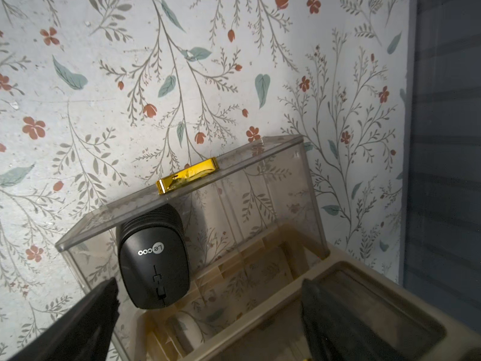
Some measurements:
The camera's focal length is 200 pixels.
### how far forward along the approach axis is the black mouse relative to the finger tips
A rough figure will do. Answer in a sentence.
It's 0.06 metres.

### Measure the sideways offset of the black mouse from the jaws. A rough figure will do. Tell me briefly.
Just about 0.05 metres to the left.

